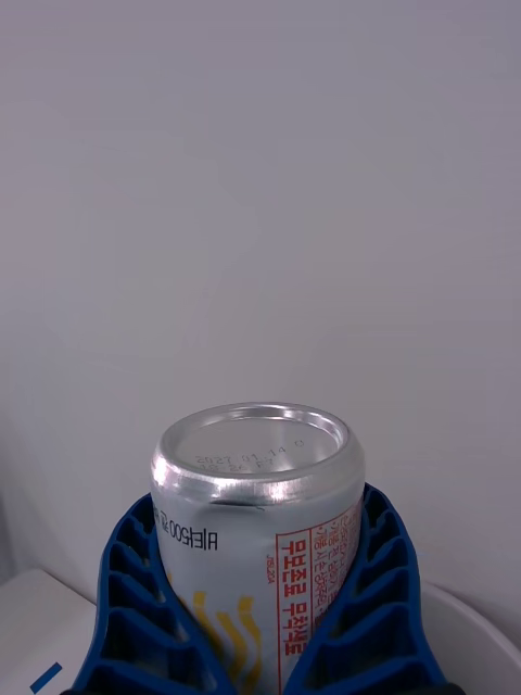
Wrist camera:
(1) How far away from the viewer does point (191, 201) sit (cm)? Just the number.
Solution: 27
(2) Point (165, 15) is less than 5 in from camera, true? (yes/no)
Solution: No
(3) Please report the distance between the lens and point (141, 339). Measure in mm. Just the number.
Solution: 347
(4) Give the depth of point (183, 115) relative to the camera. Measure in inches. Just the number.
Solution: 10
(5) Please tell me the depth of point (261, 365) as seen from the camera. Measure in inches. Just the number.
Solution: 11
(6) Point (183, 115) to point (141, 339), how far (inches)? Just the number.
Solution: 7
